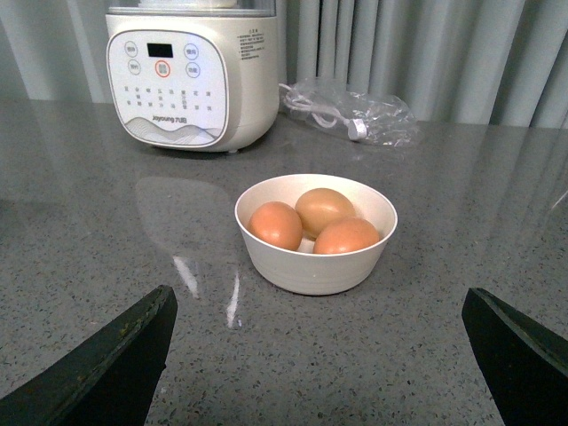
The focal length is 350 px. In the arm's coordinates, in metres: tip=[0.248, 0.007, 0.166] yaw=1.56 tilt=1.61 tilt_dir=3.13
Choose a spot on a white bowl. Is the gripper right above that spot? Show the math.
White bowl: at (315, 267)
Where the gripper would land: below the picture
Offset right in the picture ≈ 0.010 m
Offset up in the picture ≈ 0.103 m
Picture right, in the arm's axes = (cos(yaw), sin(yaw)) = (cos(1.56), sin(1.56)) = (0.011, 1.000)
Picture up, in the arm's axes = (-sin(yaw), cos(yaw)) = (-1.000, 0.011)
Move = offset right × picture right + offset up × picture up = 0.010 × (0.011, 1.000) + 0.103 × (-1.000, 0.011) = (-0.103, 0.011) m
Goal = tip + move = (0.248, 0.007) + (-0.103, 0.011) = (0.145, 0.018) m
Distance to move = √((-0.103)² + 0.011²) = 0.104 m
Lined up (within 0.02 m)? 0.104 ≥ 0.02, so no
